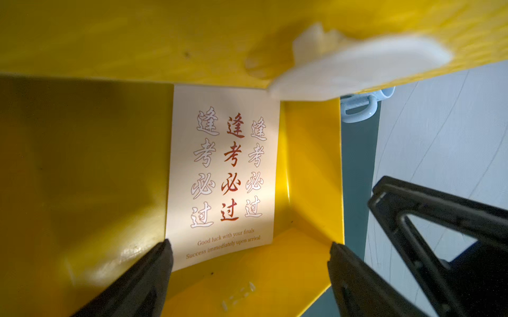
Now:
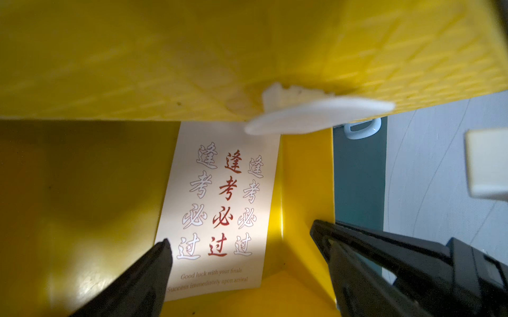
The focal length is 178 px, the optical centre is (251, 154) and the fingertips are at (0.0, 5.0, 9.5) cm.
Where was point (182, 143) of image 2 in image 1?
[179, 110]
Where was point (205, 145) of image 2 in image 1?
[204, 110]
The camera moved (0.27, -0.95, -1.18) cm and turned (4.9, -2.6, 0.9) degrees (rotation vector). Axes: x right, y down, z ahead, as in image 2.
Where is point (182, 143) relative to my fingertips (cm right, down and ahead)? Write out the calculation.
In image 1: (179, 110)
Lens distortion: small, but non-square pixels can throw off triangulation
Depth by eye: about 12.7 cm
Right of the camera = (x - centre x) * depth / focal length = (182 - 251) * 12.7 / 178 = -4.9 cm
Down from the camera = (y - centre y) * depth / focal length = (143 - 154) * 12.7 / 178 = -0.8 cm
Offset = (right, down, depth) - fingertips = (-4.9, -0.8, 12.7) - (0.0, 5.0, 9.5) = (-4.9, -5.8, 3.2) cm
Would closing now pinch that exact spot? no
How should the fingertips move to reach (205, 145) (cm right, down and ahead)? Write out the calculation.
In image 1: (204, 110)
Lens distortion: small, but non-square pixels can throw off triangulation
Depth by eye: about 13.4 cm
Right of the camera = (x - centre x) * depth / focal length = (205 - 251) * 13.4 / 178 = -3.5 cm
Down from the camera = (y - centre y) * depth / focal length = (145 - 154) * 13.4 / 178 = -0.7 cm
Offset = (right, down, depth) - fingertips = (-3.5, -0.7, 13.4) - (0.0, 5.0, 9.5) = (-3.5, -5.7, 3.9) cm
Would closing now pinch that exact spot? no
